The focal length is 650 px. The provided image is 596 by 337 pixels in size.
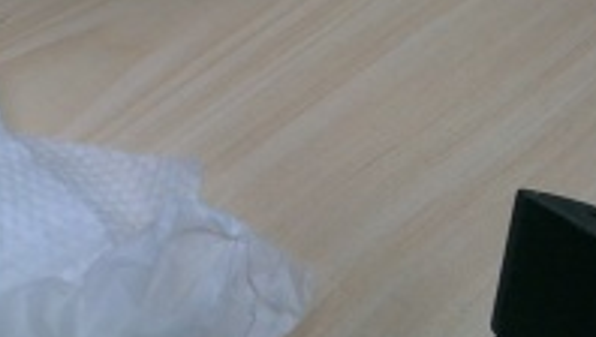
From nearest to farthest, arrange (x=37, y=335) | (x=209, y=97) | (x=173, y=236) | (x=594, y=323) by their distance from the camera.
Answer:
(x=594, y=323)
(x=37, y=335)
(x=173, y=236)
(x=209, y=97)

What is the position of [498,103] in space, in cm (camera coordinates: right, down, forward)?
(5.6, -1.9, 20.4)

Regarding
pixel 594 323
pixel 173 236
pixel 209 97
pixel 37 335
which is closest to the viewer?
pixel 594 323

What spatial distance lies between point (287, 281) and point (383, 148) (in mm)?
52

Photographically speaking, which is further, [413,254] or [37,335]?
[413,254]

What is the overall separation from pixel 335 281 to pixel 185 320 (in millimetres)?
41

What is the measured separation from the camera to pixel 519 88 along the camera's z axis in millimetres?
209

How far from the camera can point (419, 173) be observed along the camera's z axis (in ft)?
0.607

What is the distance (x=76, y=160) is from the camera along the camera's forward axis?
0.555 ft

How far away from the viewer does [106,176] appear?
6.61 inches

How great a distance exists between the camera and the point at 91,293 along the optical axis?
5.17 inches

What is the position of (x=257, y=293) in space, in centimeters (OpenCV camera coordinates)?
(-1.0, 2.9, 15.1)

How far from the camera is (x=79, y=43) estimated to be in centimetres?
19.7

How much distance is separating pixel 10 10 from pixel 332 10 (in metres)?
0.106

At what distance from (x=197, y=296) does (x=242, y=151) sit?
5.2cm

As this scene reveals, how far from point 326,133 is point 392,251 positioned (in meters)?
0.039

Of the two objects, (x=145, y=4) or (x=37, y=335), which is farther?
(x=145, y=4)

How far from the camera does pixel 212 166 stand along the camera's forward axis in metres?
0.177

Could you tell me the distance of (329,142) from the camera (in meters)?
0.187

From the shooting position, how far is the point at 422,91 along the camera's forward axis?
203 mm

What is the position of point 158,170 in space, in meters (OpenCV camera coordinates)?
(-0.038, 0.000, 0.172)

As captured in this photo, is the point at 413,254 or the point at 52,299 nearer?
the point at 52,299

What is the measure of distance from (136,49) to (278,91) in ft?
0.152
